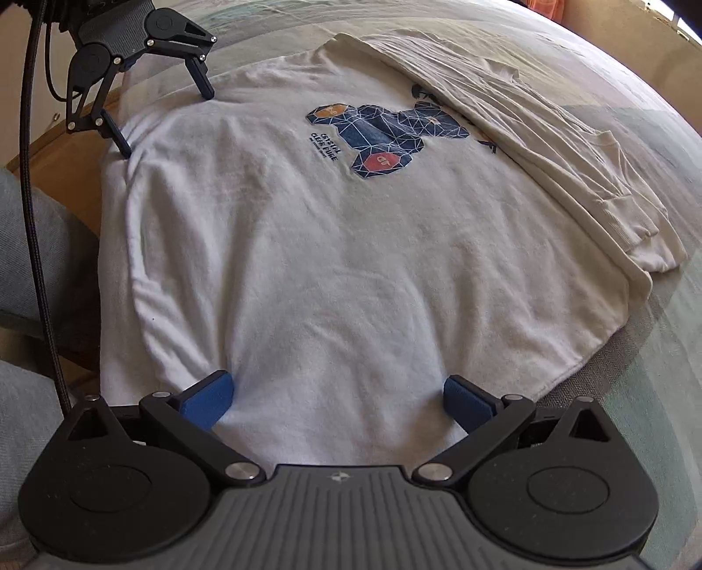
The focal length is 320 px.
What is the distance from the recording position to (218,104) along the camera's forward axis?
0.855ft

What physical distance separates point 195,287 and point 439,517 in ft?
0.519

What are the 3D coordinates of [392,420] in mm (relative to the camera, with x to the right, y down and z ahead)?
(23, 52, 137)

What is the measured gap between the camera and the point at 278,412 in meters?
0.138

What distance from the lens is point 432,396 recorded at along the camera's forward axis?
0.142 metres

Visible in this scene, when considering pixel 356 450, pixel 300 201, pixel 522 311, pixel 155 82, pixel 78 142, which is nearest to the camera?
pixel 356 450

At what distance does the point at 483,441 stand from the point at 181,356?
138 mm

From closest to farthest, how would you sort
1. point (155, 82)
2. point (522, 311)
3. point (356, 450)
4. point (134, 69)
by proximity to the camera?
point (356, 450) < point (522, 311) < point (155, 82) < point (134, 69)

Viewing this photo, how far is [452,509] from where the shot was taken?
4.7cm

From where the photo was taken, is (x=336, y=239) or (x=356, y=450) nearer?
(x=356, y=450)

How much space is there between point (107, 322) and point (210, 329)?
77 mm

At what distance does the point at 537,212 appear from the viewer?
188mm

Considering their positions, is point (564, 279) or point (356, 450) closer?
point (356, 450)

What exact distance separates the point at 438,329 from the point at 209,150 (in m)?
0.210

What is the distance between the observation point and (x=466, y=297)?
0.537 ft

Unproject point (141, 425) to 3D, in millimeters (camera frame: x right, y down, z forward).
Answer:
(-59, 37, 80)

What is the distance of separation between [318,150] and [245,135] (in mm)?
63

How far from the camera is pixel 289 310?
6.33 inches

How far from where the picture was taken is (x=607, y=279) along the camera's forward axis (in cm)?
16.0

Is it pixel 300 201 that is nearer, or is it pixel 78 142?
pixel 300 201

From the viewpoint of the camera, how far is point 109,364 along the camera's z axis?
0.151 m

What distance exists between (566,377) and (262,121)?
27.8cm

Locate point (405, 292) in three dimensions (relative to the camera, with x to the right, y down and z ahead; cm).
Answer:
(3.4, -0.5, 16.6)
